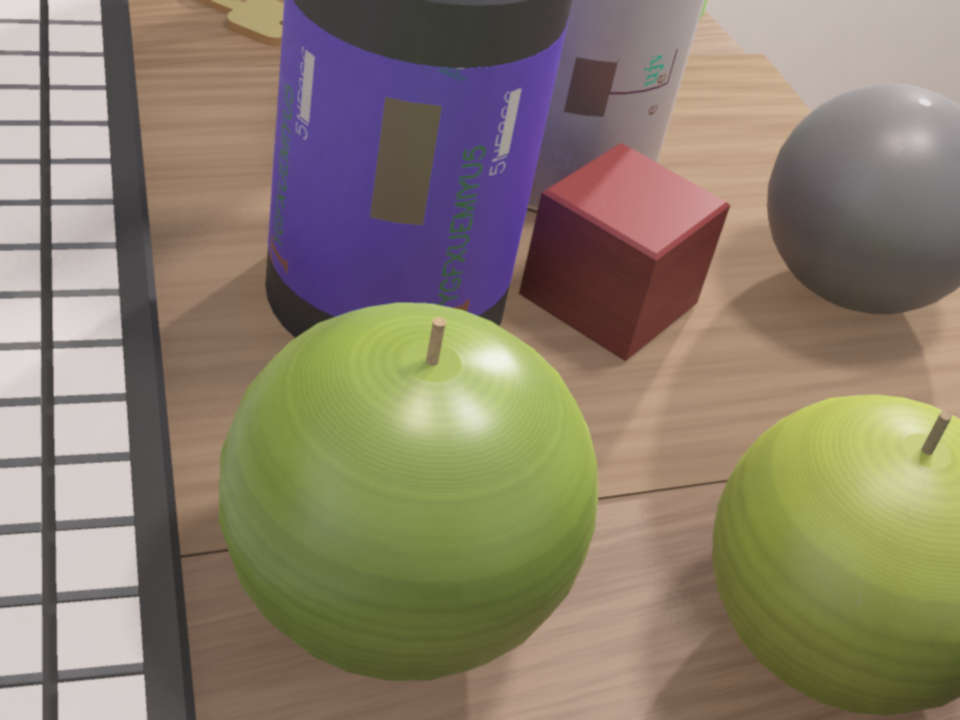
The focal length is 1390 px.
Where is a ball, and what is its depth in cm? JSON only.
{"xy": [872, 199], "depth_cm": 37.6}
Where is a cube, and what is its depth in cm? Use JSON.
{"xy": [622, 249], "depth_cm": 36.7}
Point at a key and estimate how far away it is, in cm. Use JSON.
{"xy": [253, 18], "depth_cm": 48.8}
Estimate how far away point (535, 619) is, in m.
0.273
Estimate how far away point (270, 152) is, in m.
0.434
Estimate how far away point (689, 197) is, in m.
0.384
